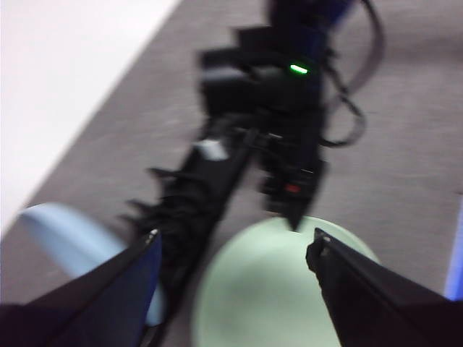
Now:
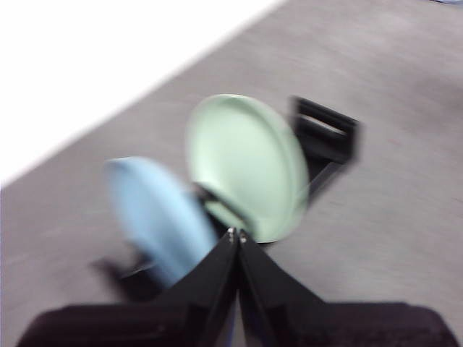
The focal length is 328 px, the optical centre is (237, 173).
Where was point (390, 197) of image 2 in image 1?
hidden
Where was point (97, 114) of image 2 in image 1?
[36, 176]
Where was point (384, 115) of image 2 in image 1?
hidden
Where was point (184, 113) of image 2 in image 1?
[115, 141]
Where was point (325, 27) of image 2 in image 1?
[221, 10]
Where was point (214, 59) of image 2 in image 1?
[130, 80]
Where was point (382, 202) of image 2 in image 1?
hidden
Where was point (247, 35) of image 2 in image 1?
[154, 45]
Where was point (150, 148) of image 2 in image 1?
[93, 188]
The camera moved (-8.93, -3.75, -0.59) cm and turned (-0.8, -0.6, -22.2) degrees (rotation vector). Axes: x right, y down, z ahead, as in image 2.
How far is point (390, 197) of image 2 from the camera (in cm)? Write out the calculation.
Same point in image 1: hidden, so can't triangulate
Depth by eye ≈ 47.8 cm
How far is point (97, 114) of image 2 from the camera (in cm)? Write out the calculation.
Same point in image 1: (36, 176)
Lens distortion: small
With the camera's turn undone = (36, 176) rotated by (0.8, 0.6, 22.2) degrees = (55, 96)
Parallax in x = 55 - 97 = -42 px
Pixels from centre = 55 - 237 = -182 px
Depth = (focal length · move right - pixels from centre · move ahead) / parallax = (328 · (-8.93) - (-182) · (-0.59)) / (-42) = (-2929.04 - 107.38) / (-42) = -3036.42 / (-42) = 72.3 cm
